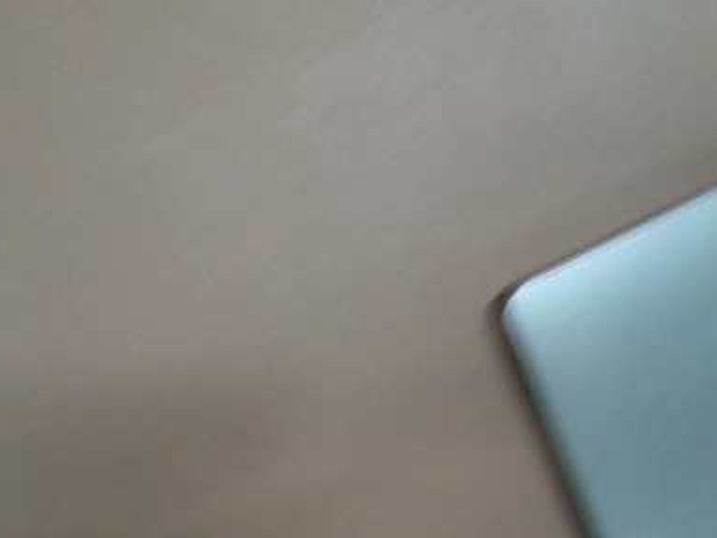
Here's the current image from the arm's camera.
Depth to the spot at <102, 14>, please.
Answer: 9.7 inches or so.
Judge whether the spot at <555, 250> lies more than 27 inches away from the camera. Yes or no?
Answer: no
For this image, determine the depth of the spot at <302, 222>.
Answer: I'd estimate 10.3 inches.
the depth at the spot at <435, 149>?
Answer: About 10.9 inches from the camera.
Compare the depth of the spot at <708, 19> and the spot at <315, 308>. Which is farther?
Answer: The spot at <708, 19> lies farther out.
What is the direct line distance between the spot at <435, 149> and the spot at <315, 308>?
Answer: My estimate is 2.9 inches.
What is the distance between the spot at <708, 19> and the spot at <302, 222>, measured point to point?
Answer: Just about 7.5 inches.
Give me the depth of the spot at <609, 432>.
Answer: The spot at <609, 432> sits about 11.3 inches away.
